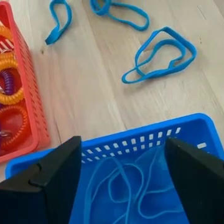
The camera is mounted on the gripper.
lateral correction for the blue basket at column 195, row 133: right
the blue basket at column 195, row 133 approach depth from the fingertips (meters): 0.041
